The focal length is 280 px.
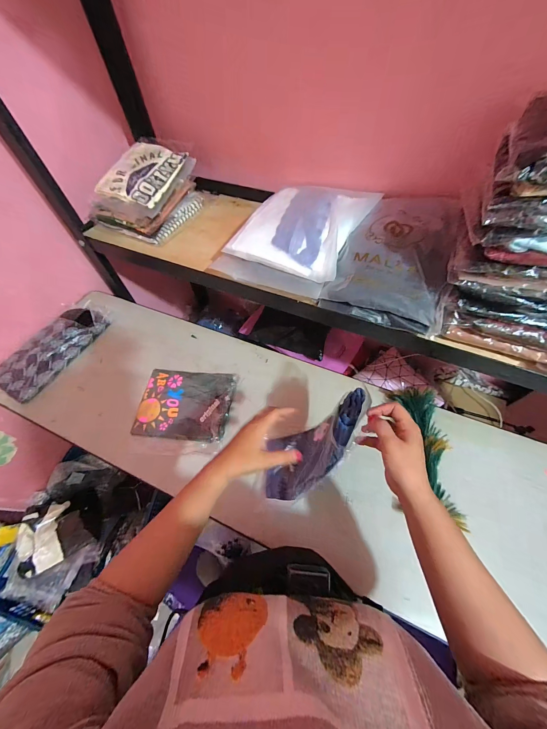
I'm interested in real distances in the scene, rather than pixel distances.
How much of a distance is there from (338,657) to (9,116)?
1036 millimetres

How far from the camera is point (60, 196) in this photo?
71.9 cm

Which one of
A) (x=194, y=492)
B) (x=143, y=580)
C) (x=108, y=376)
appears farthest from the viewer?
(x=108, y=376)

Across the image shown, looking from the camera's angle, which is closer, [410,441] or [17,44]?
[410,441]

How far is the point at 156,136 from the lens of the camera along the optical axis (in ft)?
2.81

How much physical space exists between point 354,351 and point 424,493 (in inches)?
34.94

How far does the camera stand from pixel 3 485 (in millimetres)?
891

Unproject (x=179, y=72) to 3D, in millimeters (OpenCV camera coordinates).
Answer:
(-260, -807, 766)

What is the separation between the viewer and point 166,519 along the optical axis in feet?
1.19

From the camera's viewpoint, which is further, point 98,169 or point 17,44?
point 98,169

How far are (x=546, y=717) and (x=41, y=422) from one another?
38.14 inches

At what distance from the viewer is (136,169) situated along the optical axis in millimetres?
766

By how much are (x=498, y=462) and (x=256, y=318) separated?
89.0 centimetres

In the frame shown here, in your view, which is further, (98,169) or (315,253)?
(98,169)

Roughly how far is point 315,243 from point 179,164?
0.47 meters

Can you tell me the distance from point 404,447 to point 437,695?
0.720ft

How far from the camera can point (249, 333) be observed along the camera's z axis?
1181mm

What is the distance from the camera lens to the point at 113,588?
0.31m

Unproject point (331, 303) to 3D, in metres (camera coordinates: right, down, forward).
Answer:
(0.133, -0.140, 0.630)

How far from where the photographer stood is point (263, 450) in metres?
0.42

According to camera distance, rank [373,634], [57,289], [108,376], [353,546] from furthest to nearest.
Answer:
[57,289] > [108,376] > [353,546] > [373,634]

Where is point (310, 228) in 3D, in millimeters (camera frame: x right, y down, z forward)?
(86, -319, 651)

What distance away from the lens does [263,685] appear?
0.678ft
